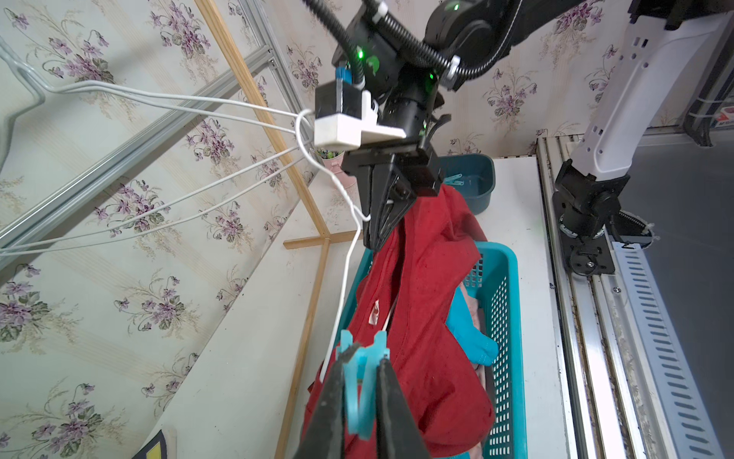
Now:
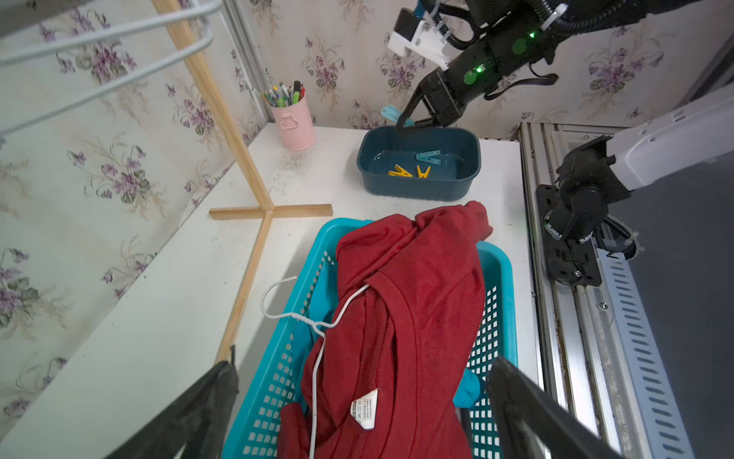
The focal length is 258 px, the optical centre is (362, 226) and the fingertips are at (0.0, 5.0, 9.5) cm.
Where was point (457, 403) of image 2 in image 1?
[471, 357]
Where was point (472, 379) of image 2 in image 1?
[488, 341]
